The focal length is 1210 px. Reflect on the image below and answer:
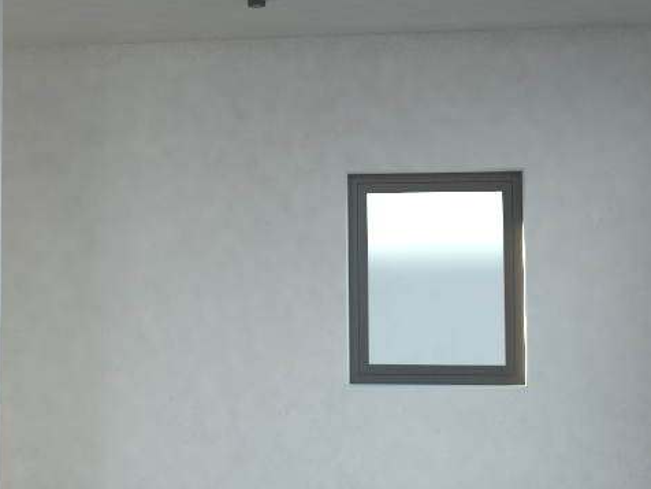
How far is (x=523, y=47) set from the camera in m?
6.20

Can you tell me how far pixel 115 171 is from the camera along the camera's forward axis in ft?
20.8

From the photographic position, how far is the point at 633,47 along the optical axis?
20.2 feet

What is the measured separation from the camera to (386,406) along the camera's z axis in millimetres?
6197

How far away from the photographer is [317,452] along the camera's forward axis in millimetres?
6220

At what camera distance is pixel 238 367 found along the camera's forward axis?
6.26m

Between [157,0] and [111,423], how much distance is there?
2259mm

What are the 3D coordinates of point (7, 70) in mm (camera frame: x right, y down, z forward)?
(-1715, -937, 6416)

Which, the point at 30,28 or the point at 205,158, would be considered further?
the point at 205,158

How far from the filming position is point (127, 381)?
6310 mm

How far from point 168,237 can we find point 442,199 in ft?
4.75

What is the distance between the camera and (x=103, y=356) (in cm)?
633

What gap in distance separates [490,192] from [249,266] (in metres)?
1.31

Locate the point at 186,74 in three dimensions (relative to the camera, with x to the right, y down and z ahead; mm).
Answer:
(-732, -894, 6333)

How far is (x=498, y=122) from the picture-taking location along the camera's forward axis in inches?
244

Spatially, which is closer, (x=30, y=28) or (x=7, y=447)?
(x=30, y=28)

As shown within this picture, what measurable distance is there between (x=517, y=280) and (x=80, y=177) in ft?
7.72

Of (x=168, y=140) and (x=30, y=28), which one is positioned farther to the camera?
(x=168, y=140)

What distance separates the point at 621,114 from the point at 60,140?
9.48ft

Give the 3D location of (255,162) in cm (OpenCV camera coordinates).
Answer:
(-37, -43, 629)

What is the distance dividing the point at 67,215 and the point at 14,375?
0.90 metres
